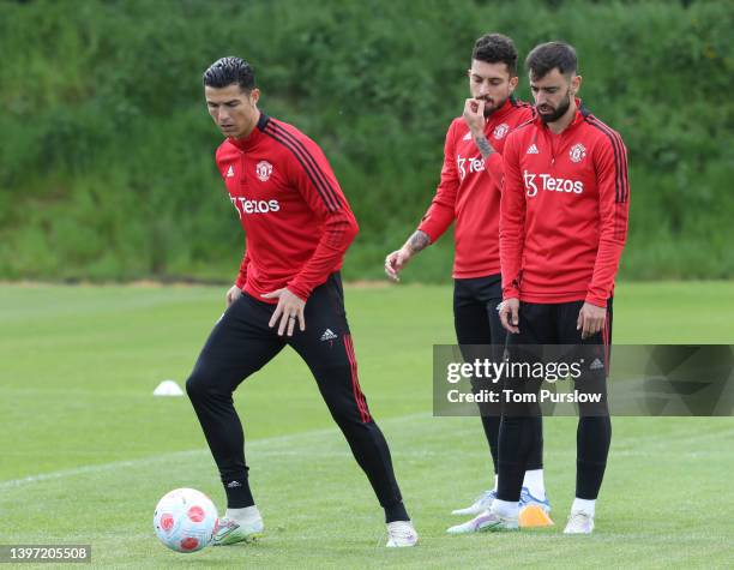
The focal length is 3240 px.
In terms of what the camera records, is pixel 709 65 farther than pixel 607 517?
Yes

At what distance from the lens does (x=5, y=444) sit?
24.9 m

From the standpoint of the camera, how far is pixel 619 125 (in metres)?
75.7

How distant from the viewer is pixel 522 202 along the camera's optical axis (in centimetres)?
1599

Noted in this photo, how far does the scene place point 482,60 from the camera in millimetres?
17187

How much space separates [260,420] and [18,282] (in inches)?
1631

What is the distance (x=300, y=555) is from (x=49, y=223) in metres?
61.1

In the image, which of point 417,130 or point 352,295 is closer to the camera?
point 352,295

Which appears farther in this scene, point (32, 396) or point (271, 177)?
point (32, 396)

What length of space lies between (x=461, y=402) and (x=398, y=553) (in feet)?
25.0

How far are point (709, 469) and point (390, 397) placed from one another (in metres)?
11.1

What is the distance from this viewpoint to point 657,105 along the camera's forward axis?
3046 inches

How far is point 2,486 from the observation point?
1998 cm

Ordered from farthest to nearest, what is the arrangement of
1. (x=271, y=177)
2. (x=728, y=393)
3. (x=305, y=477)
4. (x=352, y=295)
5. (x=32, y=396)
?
(x=352, y=295)
(x=32, y=396)
(x=728, y=393)
(x=305, y=477)
(x=271, y=177)

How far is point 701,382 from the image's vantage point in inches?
985

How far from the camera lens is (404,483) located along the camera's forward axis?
20281 mm

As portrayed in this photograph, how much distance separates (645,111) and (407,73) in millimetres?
6199

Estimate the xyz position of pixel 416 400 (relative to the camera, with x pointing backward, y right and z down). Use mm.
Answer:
(-31297, 480, 1111)

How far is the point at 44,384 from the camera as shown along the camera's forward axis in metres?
33.8

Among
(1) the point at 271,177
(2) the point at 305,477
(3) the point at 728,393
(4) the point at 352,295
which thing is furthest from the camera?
(4) the point at 352,295

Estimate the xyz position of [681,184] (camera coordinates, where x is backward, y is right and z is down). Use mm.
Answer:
(-74187, 7202, -2305)

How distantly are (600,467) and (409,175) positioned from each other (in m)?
61.6

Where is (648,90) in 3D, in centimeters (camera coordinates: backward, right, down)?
(-7775, 674, -466)
